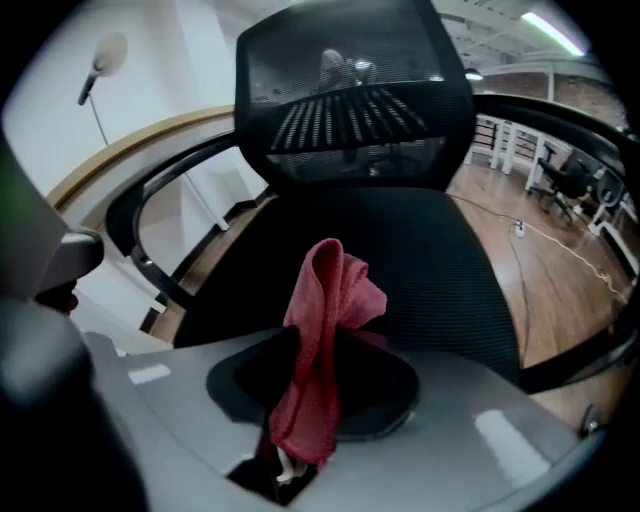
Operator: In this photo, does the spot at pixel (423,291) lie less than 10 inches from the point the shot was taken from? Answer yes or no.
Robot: Yes
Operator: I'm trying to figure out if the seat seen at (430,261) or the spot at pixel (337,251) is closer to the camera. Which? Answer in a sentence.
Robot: Weighing the seat seen at (430,261) against the spot at pixel (337,251) for camera distance, the nearer is the spot at pixel (337,251).
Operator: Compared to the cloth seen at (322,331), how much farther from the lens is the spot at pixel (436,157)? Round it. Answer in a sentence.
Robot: The extra depth of the spot at pixel (436,157) over the cloth seen at (322,331) is 5 inches.
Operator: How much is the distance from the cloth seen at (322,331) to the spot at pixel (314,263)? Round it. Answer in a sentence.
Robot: Between the cloth seen at (322,331) and the spot at pixel (314,263), the distance is 2 inches.
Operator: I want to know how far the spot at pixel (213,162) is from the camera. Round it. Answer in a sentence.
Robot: The spot at pixel (213,162) appears at a camera distance of 44 inches.
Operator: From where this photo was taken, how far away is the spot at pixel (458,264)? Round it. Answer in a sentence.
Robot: From where the picture was taken, the spot at pixel (458,264) is about 7 inches away.
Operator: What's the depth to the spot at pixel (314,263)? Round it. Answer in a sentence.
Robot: The z-distance from the camera to the spot at pixel (314,263) is 4 inches.
